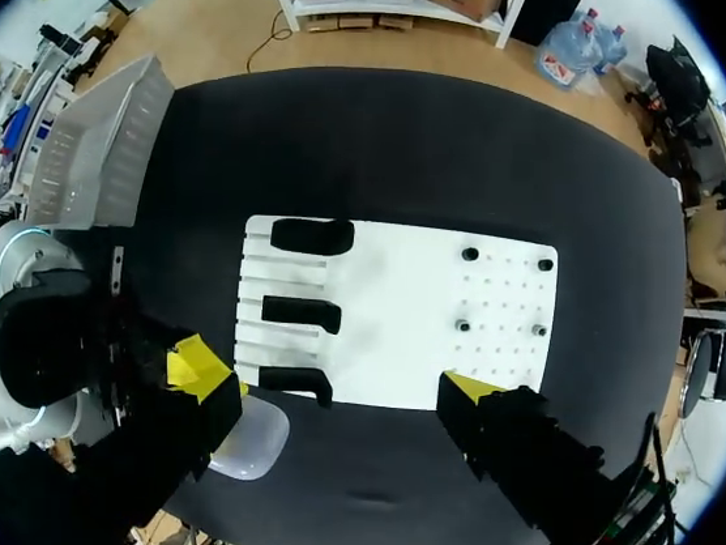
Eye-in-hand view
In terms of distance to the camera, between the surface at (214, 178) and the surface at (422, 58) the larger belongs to the surface at (422, 58).
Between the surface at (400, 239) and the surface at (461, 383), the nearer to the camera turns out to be the surface at (461, 383).
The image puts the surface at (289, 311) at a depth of 20.9cm.
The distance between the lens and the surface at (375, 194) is 23.9cm.
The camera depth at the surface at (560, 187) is 22.8cm.
